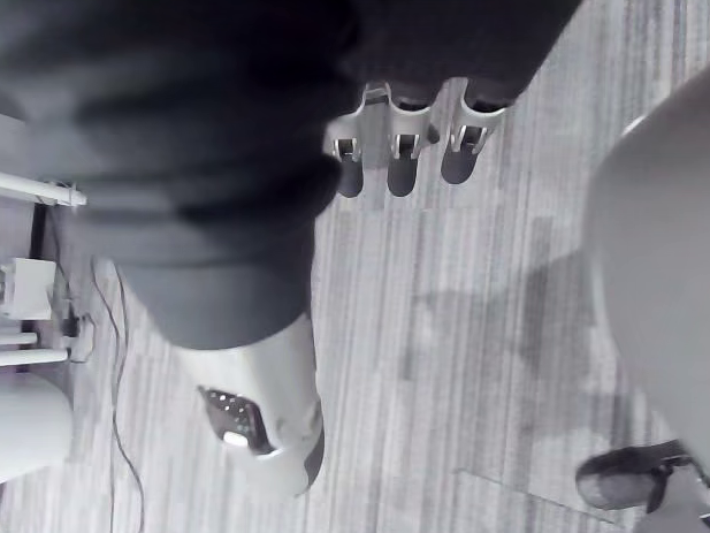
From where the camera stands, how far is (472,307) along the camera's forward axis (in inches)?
25.73

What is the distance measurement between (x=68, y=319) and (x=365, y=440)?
1458mm

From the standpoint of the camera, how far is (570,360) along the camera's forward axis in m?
0.567

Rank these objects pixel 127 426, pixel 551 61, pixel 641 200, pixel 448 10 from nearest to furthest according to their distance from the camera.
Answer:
pixel 448 10 < pixel 641 200 < pixel 551 61 < pixel 127 426

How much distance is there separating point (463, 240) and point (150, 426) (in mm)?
1129

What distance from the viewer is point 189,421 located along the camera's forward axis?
1.010m

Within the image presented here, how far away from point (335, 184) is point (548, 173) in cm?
67.4

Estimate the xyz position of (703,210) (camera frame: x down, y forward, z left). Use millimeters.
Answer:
(-16, 98, -97)

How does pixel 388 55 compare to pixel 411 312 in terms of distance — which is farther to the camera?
pixel 411 312

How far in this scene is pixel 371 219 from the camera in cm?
80.0

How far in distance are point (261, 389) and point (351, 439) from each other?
762mm

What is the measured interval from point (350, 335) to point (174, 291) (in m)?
0.745

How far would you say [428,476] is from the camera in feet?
2.103

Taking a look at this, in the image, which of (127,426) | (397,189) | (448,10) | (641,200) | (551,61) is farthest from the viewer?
(127,426)

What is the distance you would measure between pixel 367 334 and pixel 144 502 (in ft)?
3.129

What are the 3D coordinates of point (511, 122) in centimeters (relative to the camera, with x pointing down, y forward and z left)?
(-27.2, 67.5, -29.5)

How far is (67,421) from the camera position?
134.8cm

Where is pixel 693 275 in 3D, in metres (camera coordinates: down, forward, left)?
(0.003, 0.104, -0.099)

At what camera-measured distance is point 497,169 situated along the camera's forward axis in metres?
0.674

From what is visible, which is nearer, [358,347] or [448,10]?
[448,10]

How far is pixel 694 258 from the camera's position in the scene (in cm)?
10.2

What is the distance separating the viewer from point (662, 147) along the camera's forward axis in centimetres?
11.1

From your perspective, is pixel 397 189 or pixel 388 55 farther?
pixel 397 189
